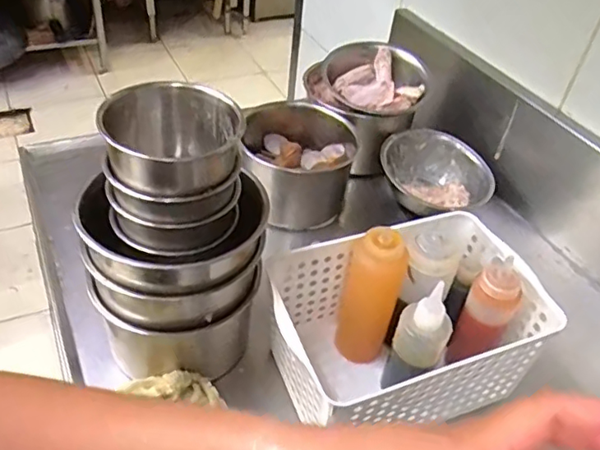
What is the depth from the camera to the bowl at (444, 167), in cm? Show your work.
Edge pixels: (383, 172), (492, 172)
Physical span parallel to the image plane ~ 17.2 cm
Apparent span = 492 - 383 = 109 px
Focal length ~ 550 px
Distance = focal length * physical span / apparent span = 550 * 17.2 / 109 = 86.8 cm
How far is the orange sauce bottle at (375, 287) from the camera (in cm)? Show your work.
Edge pixels: (390, 227), (347, 359)
Physical span parallel to the image plane ~ 15.3 cm
Apparent span = sqrt((390 - 347)**2 + (359 - 227)**2) = 139 px
Distance = focal length * physical span / apparent span = 550 * 15.3 / 139 = 60.5 cm
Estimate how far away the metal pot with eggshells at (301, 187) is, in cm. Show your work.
Edge pixels: (299, 100), (299, 231)
Physical span parallel to the image plane ~ 19.6 cm
Apparent span = 231 - 100 = 131 px
Distance = focal length * physical span / apparent span = 550 * 19.6 / 131 = 82.3 cm
